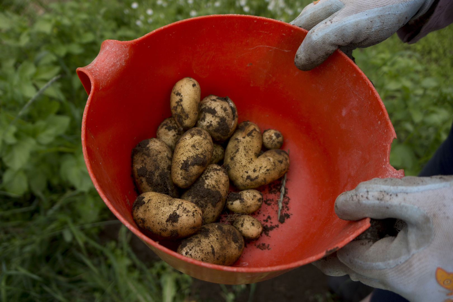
how long is the potato at (166,215)
Round it.
Somewhere around 6 cm.

Does the heart-shaped potato at (250,160) fit in 3 cm of space side to side?
No.

Depth of the potato at (166,215) from the viewer? Round it.
It's 27 cm away.

How far does the camera sit from the heart-shaped potato at (250,160)? Round it.
Around 35 cm.

